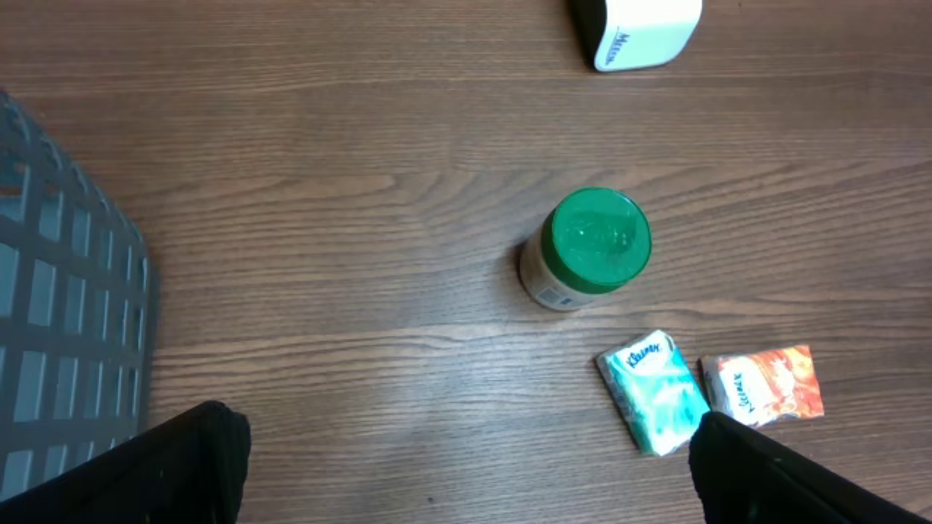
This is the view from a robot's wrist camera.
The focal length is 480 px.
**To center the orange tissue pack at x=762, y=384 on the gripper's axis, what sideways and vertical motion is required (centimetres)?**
right by 21.0 / down by 15.2

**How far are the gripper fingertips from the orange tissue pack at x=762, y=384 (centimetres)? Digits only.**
32.3

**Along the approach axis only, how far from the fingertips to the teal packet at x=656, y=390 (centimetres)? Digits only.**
18.3

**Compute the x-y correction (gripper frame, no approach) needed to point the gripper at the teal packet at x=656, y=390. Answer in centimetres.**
right by 13.1 / down by 15.0

